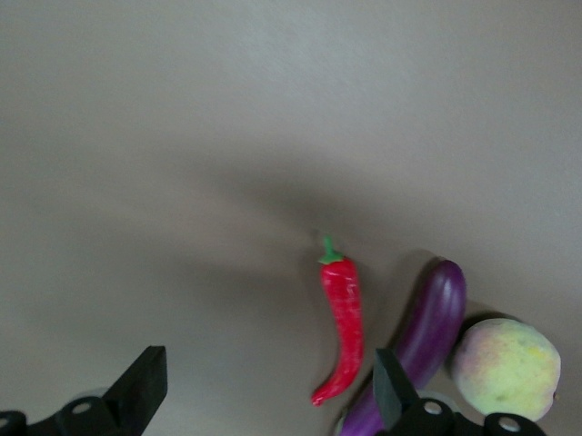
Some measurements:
1. Does pixel (347, 351) fall at a range of less than 20 cm from the camera? Answer yes or no.
No.
2. i need the depth for the chili at (342, 331)
Measure in cm.
The depth is 30.5 cm.
3. Identify whichever of pixel (445, 34) and pixel (28, 194) lies farther from the camera.
Pixel (28, 194), by depth.
4. Estimate how far from the lens pixel (402, 46) is. Measure in cm.
It's roughly 25.6 cm from the lens.
5. what depth is pixel (479, 253) at
Measure in cm.
29.9 cm or so.
6. Pixel (276, 115) — depth, in cm?
Roughly 27.3 cm.
7. Where along the depth axis is pixel (522, 312), counting from the camera, in cm?
It's 31.3 cm away.
